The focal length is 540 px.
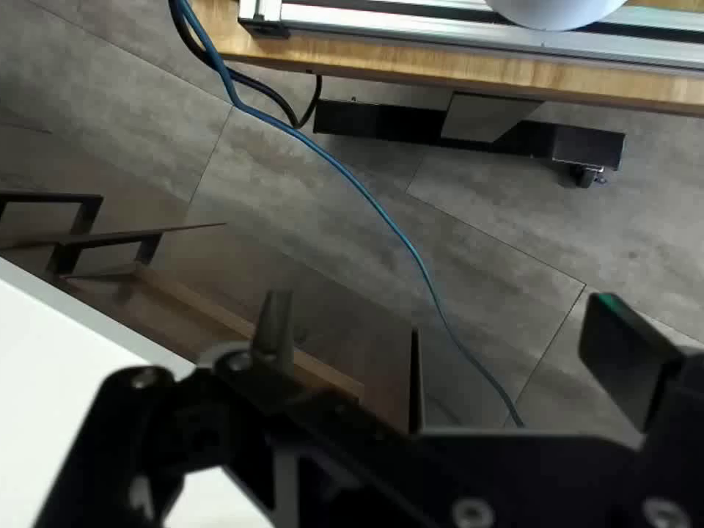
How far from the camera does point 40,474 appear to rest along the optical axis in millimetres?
464

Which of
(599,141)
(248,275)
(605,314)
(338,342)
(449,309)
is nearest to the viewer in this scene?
(605,314)

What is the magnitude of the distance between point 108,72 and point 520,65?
1180 mm

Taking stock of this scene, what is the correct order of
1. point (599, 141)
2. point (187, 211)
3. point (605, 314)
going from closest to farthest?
point (605, 314) < point (599, 141) < point (187, 211)

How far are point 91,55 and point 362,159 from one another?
0.734 m

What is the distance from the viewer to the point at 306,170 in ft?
4.208

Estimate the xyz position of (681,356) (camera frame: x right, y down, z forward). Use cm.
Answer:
(7.7, 2.2, 12.9)

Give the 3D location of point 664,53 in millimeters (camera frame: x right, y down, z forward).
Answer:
(240, -162, 424)

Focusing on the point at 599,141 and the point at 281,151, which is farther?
the point at 281,151

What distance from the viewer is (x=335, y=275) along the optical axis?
4.258ft

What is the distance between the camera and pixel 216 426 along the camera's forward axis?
0.112 m

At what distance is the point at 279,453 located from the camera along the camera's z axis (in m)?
0.094

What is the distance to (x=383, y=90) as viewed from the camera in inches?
47.50

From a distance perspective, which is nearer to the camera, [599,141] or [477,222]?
[599,141]

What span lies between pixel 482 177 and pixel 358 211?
11.52 inches

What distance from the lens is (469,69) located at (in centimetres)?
47.3

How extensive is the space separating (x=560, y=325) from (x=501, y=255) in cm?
20.9

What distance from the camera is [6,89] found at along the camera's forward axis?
137.0 cm

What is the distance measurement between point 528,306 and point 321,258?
1.619 ft

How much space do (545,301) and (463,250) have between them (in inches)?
8.51

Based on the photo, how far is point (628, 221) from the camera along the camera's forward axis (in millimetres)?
1208

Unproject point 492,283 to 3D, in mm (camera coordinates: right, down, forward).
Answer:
(323, 45, 1255)
